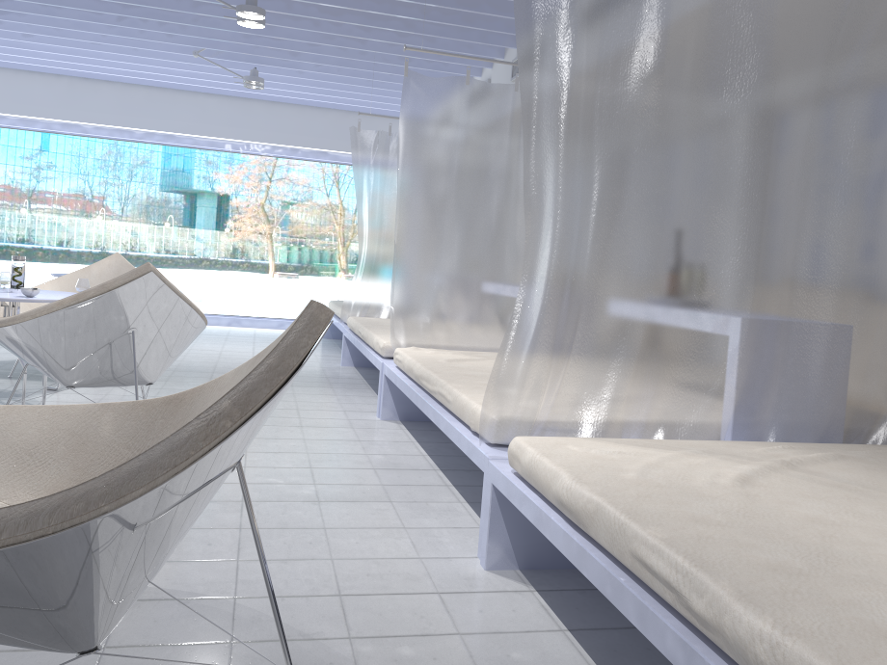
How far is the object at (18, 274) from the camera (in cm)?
429.9
